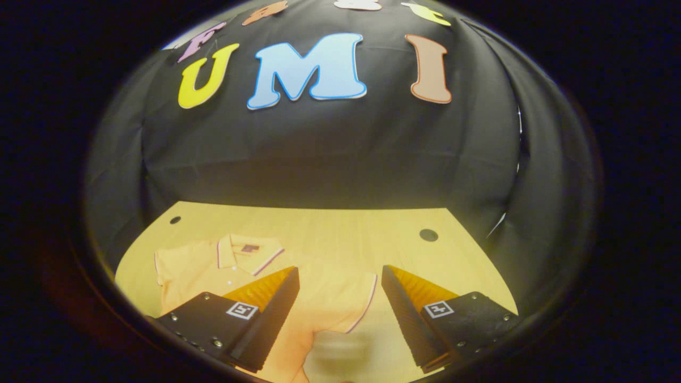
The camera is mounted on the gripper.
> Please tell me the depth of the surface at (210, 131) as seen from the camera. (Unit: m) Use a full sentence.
The z-distance from the camera to the surface at (210, 131) is 0.422 metres.
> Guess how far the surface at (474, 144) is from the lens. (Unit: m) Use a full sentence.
The camera sees the surface at (474, 144) at a depth of 0.439 metres.
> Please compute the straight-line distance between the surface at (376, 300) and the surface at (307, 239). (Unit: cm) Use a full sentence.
The 3D distance between the surface at (376, 300) and the surface at (307, 239) comes to 23.5 centimetres.
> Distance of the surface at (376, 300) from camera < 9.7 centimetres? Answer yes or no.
No.
